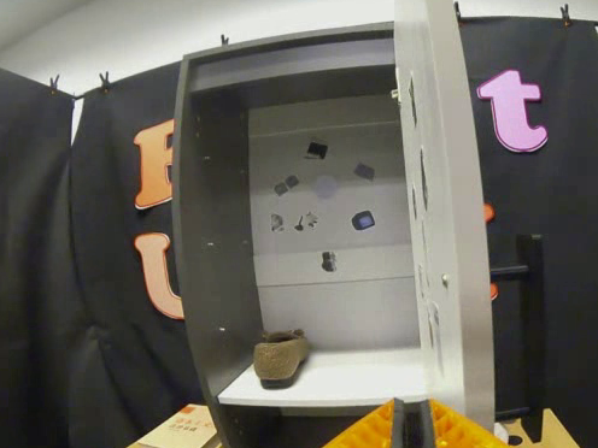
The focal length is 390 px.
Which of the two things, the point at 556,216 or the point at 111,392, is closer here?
the point at 556,216

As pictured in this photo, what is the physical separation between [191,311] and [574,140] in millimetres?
983

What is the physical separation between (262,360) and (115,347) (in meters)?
0.772

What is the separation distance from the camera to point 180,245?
0.553 m

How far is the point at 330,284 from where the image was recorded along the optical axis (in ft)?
2.585

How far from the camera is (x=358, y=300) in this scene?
772mm

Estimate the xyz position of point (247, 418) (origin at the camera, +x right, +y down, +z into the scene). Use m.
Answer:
(-0.114, 0.390, 0.626)

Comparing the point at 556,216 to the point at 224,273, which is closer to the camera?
the point at 224,273

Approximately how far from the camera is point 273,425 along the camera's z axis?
725 millimetres

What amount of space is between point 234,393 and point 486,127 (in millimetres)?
891

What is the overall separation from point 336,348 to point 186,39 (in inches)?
55.21

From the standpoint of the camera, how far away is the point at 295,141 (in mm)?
836

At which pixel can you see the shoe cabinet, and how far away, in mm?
(214, 272), 642 mm

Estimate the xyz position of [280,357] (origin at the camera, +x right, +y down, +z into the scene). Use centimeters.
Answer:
(-3.7, 23.1, 57.7)

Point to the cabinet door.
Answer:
[443,188]

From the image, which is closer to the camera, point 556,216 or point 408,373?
point 408,373

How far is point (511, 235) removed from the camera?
2.841 feet

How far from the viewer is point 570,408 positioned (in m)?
0.771

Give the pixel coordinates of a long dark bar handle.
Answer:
[529,332]

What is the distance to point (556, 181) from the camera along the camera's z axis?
0.832m
